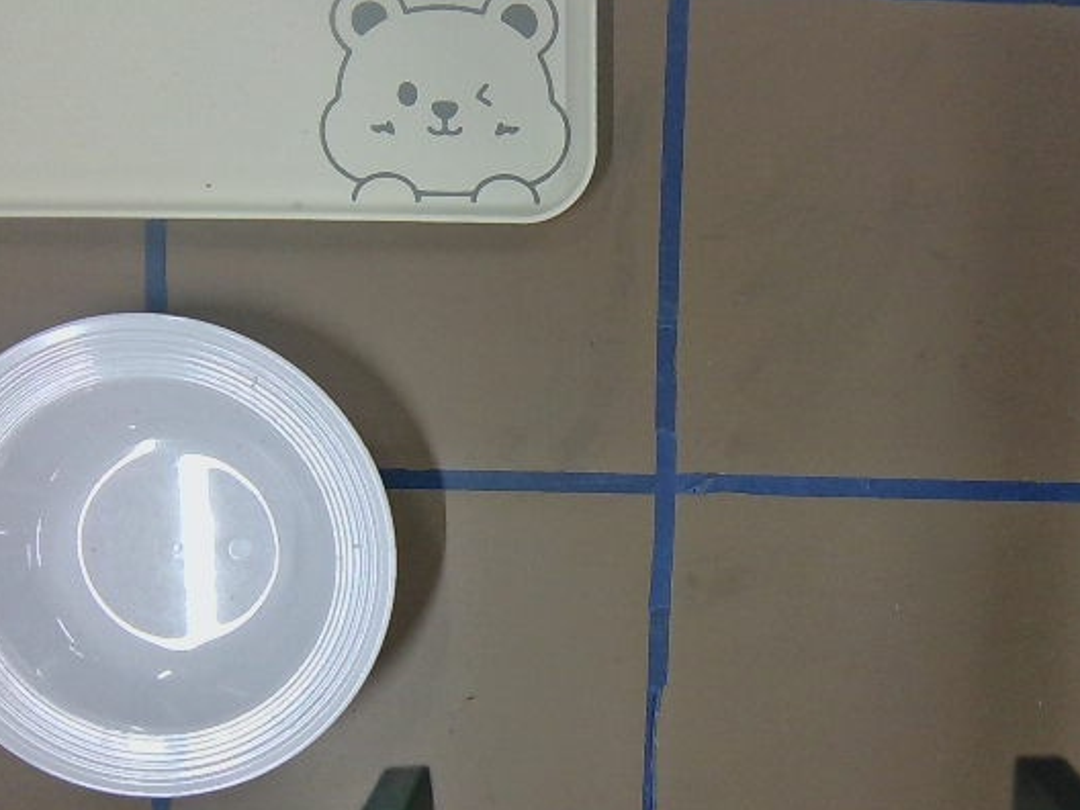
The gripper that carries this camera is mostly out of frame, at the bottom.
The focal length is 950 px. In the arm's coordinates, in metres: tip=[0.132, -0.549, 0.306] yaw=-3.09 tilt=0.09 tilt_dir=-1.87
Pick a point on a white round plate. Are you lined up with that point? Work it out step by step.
White round plate: pixel (195, 551)
Where the gripper would land: (653, 542)
Offset right in the picture ≈ -0.222 m
Offset up in the picture ≈ 0.002 m
Picture right, in the arm's axes = (cos(yaw), sin(yaw)) = (cos(-3.09), sin(-3.09)) = (-0.999, -0.052)
Picture up, in the arm's axes = (-sin(yaw), cos(yaw)) = (0.052, -0.999)
Move = offset right × picture right + offset up × picture up = -0.222 × (-0.999, -0.052) + 0.002 × (0.052, -0.999) = (0.222, 0.010) m
Target = tip + move = (0.132, -0.549) + (0.222, 0.010) = (0.354, -0.539) m
Length of the move = √(0.222² + 0.010²) = 0.222 m
Lined up (within 0.02 m)? 0.222 ≥ 0.02, so no
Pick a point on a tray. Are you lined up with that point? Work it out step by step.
Tray: pixel (176, 82)
Where the gripper would land: (653, 542)
Offset right in the picture ≈ -0.217 m
Offset up in the picture ≈ 0.222 m
Picture right, in the arm's axes = (cos(yaw), sin(yaw)) = (cos(-3.09), sin(-3.09)) = (-0.999, -0.052)
Picture up, in the arm's axes = (-sin(yaw), cos(yaw)) = (0.052, -0.999)
Move = offset right × picture right + offset up × picture up = -0.217 × (-0.999, -0.052) + 0.222 × (0.052, -0.999) = (0.228, -0.210) m
Target = tip + move = (0.132, -0.549) + (0.228, -0.210) = (0.360, -0.759) m
Length of the move = √(0.228² + (-0.210)²) = 0.310 m
Lined up (within 0.02 m)? 0.310 ≥ 0.02, so no
